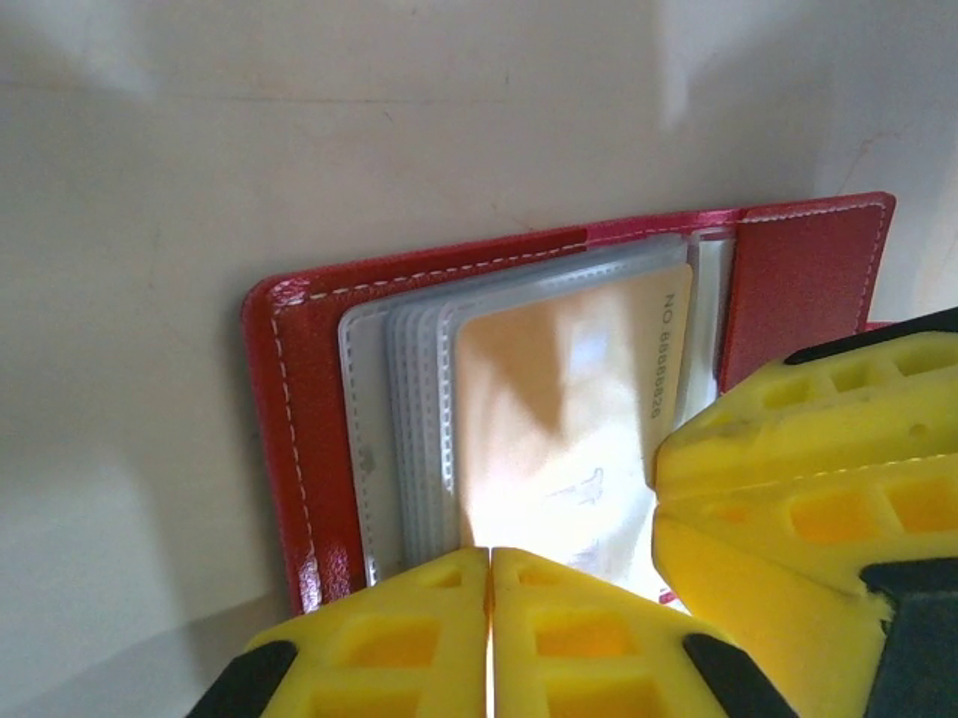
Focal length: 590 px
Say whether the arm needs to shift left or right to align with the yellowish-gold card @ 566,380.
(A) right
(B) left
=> A
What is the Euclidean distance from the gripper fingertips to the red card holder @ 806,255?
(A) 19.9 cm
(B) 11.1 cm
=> B
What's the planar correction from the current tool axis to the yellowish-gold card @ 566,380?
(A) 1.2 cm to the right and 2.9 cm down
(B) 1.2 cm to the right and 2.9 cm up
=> B
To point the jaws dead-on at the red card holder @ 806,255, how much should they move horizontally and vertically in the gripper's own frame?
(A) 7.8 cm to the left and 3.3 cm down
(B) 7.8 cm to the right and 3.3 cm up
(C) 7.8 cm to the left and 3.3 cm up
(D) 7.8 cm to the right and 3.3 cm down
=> B
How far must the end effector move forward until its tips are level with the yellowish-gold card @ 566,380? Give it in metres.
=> 0.012 m
